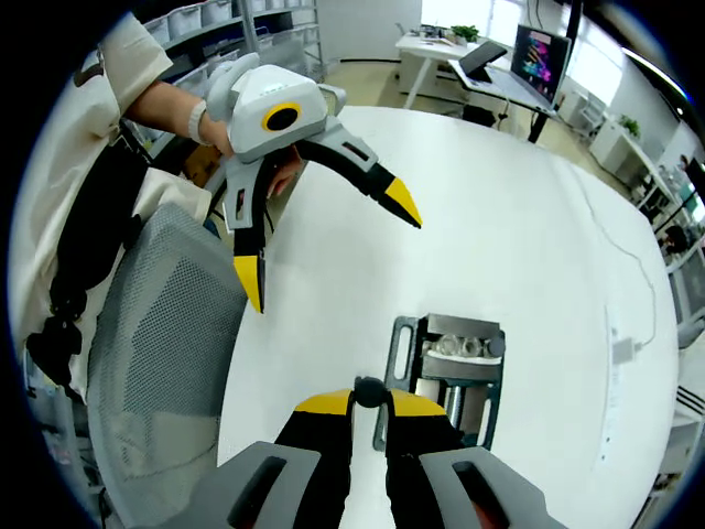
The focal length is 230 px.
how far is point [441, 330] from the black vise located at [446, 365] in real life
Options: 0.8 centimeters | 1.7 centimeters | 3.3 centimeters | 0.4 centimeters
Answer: 3.3 centimeters
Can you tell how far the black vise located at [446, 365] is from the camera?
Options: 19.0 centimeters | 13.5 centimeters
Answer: 19.0 centimeters
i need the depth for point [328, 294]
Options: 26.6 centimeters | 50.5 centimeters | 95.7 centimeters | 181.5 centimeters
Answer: 26.6 centimeters
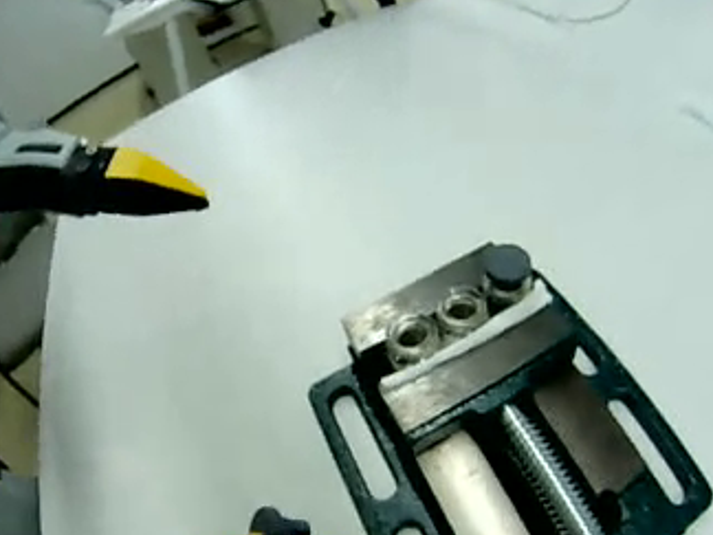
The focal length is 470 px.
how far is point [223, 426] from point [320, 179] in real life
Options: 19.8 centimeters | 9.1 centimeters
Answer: 19.8 centimeters
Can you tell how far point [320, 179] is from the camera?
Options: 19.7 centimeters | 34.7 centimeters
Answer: 34.7 centimeters
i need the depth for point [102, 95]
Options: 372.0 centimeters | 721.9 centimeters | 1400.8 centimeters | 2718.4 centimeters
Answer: 372.0 centimeters
